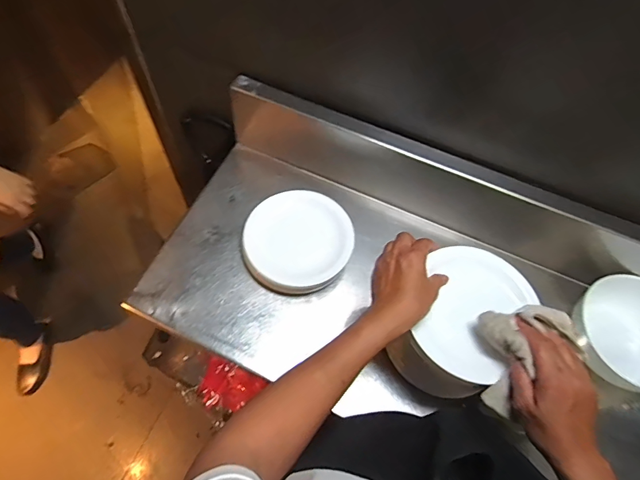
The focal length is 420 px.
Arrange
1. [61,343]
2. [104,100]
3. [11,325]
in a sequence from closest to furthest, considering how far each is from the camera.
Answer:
[11,325]
[61,343]
[104,100]

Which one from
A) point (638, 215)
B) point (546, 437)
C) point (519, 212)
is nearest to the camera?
point (546, 437)

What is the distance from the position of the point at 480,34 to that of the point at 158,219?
161.3 cm

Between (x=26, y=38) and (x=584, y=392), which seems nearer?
(x=584, y=392)

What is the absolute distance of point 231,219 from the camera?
80.8 centimetres

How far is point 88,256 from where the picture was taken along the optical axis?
175.1cm

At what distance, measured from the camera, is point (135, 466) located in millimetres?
1406

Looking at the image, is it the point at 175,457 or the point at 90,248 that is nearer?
the point at 175,457

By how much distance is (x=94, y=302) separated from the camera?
175.2 centimetres

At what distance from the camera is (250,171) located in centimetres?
88.2

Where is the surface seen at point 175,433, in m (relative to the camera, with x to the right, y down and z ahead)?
(-0.521, 0.695, 1.482)

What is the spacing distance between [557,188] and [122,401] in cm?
154.0

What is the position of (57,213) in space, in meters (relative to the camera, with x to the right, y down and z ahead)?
(-1.082, -0.108, 1.662)

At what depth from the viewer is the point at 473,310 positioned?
2.150ft

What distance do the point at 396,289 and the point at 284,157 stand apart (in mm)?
463

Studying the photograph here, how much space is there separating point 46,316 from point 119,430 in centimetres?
55.3

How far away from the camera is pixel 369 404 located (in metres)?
0.807

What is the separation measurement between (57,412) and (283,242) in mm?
1388

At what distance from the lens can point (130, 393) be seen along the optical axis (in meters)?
1.536

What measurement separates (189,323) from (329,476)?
1.464 ft

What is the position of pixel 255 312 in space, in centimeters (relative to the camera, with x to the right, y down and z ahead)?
(-11.4, 12.6, 72.4)

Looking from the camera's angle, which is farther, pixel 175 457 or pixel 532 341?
pixel 175 457

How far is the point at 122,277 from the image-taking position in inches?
72.49
